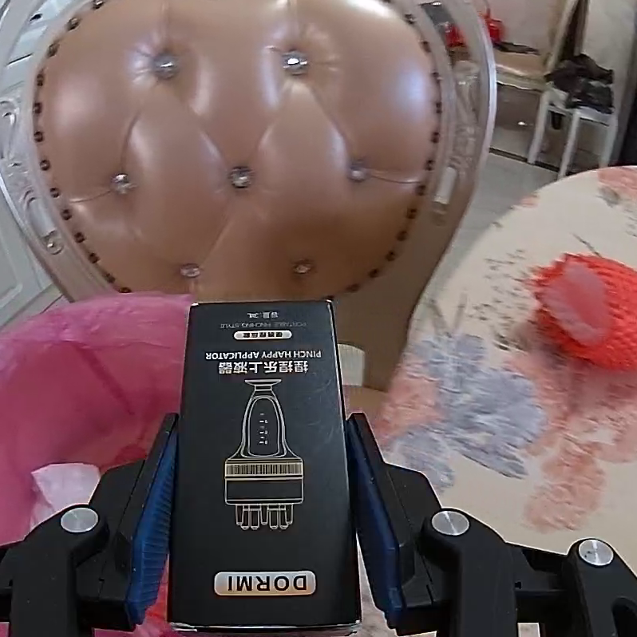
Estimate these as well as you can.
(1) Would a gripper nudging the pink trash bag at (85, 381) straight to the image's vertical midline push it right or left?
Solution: right
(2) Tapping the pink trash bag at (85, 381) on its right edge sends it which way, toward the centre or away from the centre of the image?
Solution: away from the centre
